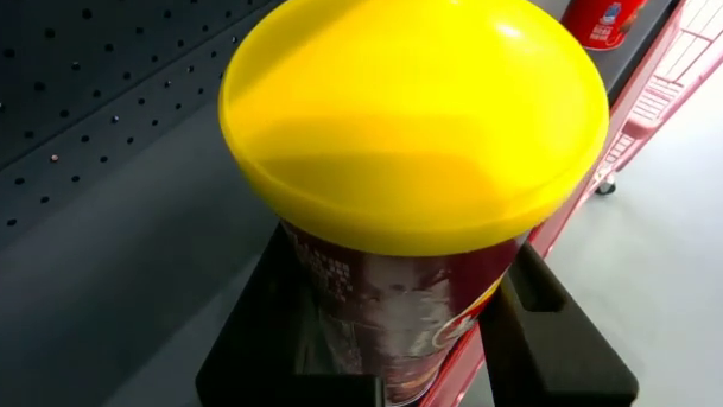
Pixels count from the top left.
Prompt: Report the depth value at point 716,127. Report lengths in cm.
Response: Depth: 154.0 cm.

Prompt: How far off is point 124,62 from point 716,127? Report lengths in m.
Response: That's roughly 2.030 m.

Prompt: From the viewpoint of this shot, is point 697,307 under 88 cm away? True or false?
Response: False

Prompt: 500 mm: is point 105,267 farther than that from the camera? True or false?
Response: False

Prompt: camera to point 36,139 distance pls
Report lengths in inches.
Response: Around 11.0 in.

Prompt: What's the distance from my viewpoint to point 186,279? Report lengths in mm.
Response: 277 mm.

